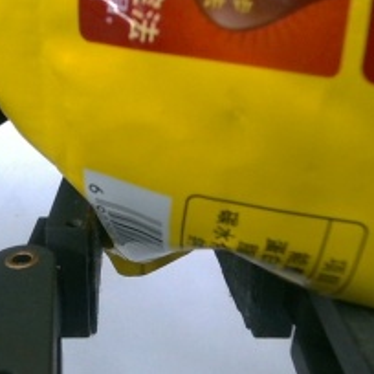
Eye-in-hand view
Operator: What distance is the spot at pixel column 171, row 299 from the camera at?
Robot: Approximately 0.25 m
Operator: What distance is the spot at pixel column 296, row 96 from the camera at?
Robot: Approximately 0.05 m
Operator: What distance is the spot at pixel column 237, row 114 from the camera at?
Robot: Approximately 0.06 m
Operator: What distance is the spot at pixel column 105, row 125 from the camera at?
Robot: Approximately 0.07 m
